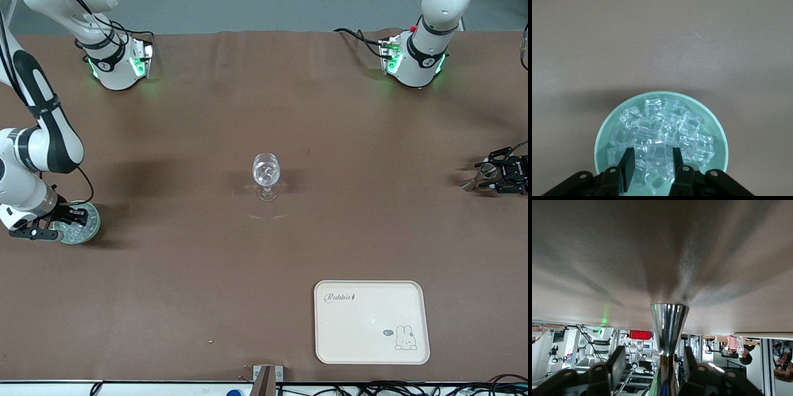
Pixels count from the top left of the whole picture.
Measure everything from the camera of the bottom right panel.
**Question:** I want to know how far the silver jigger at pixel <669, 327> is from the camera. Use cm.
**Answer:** 15.2

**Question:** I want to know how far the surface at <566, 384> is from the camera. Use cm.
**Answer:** 9.7

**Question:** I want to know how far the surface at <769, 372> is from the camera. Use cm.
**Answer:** 72.4

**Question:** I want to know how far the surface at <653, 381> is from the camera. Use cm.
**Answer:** 14.6

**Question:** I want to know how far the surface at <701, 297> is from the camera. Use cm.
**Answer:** 12.0

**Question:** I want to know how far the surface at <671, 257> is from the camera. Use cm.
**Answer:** 6.4

